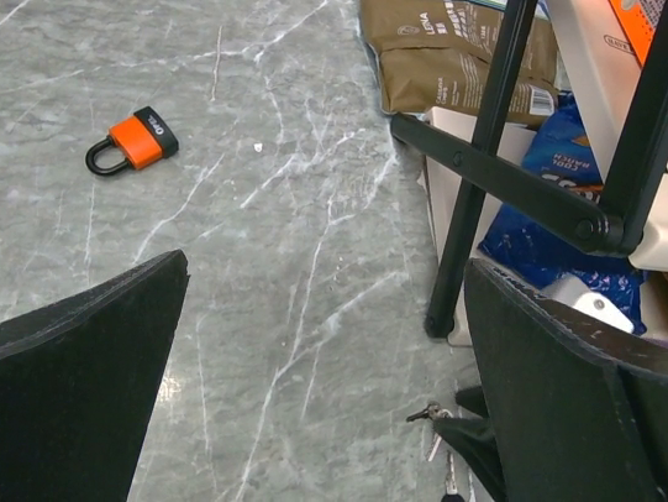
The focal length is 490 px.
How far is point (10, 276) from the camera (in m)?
0.351
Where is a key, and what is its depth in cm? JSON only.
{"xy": [450, 464], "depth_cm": 39.5}
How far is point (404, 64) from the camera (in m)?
0.545
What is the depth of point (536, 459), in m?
0.092
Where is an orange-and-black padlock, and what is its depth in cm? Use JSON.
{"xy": [142, 136], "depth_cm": 41.3}
